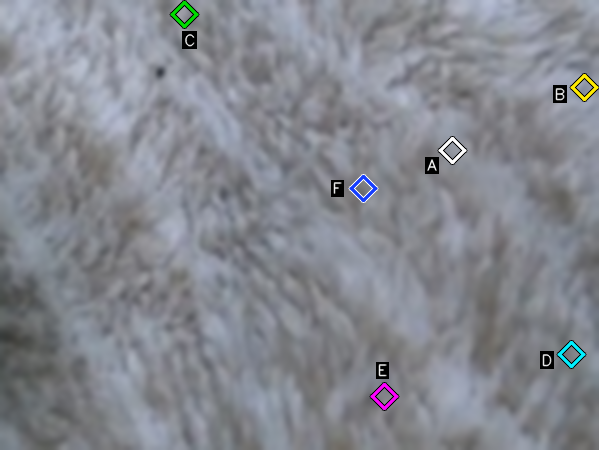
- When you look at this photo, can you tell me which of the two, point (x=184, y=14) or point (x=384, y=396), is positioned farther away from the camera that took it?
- point (x=184, y=14)
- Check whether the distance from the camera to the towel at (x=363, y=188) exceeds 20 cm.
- nope
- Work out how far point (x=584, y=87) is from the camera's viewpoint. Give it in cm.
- 11.3 cm
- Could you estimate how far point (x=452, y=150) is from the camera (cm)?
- 10.6 cm
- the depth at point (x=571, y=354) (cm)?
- 9.3 cm
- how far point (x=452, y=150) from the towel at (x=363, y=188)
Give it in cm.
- 1.1 cm
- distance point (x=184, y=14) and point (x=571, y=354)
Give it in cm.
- 6.5 cm
